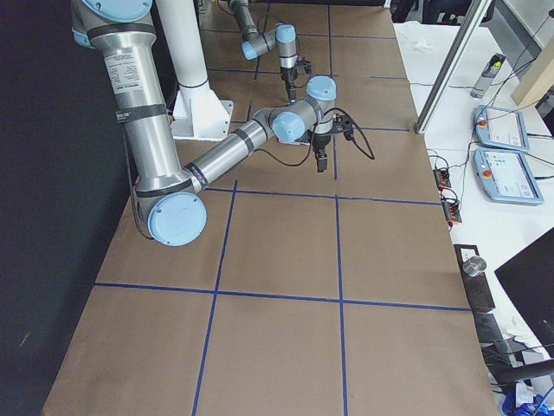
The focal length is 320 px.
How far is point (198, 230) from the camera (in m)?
0.673
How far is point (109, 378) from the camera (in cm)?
88.5
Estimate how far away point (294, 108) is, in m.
0.810
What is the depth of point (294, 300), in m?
1.008
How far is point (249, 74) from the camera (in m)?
1.706
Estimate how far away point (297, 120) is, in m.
0.796
